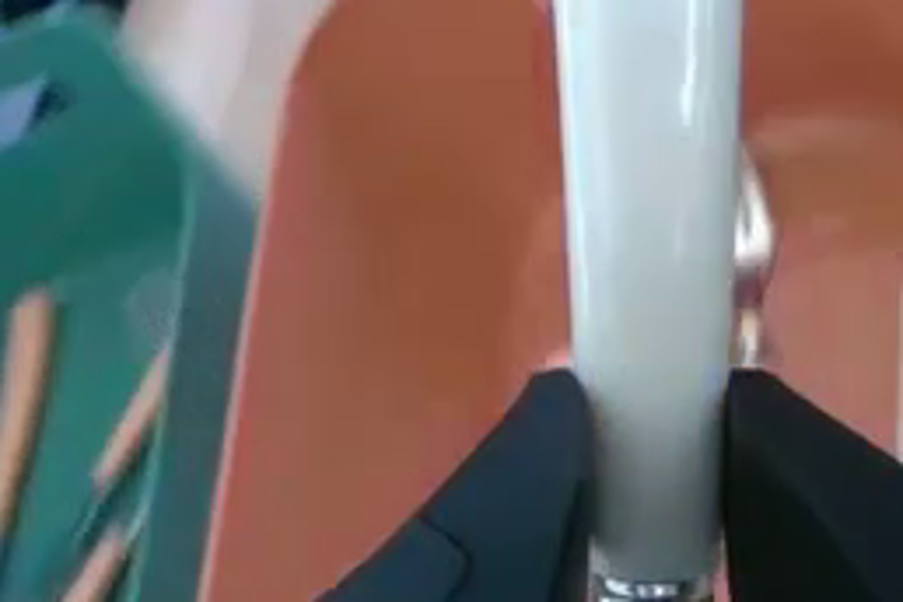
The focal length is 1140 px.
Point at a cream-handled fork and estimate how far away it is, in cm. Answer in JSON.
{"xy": [645, 40], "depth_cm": 8.9}
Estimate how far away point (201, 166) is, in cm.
40.2
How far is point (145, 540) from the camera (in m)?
0.329
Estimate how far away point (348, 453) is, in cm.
29.9
